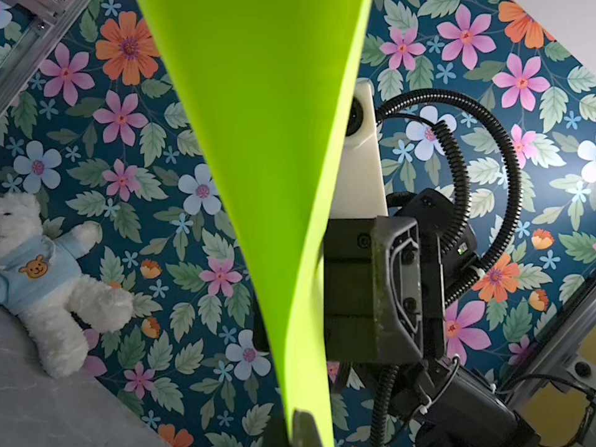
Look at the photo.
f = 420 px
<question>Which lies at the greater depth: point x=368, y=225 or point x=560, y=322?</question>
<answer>The more distant is point x=560, y=322.</answer>
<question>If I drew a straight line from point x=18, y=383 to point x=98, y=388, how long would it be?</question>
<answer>roughly 0.133 m</answer>
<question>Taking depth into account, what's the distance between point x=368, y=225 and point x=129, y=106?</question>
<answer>I get 0.659 m.</answer>
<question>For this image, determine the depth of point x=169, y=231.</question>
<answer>Somewhere near 0.780 m.</answer>
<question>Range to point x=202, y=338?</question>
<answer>Approximately 0.806 m.</answer>
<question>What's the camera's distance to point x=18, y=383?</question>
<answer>Around 0.623 m.</answer>
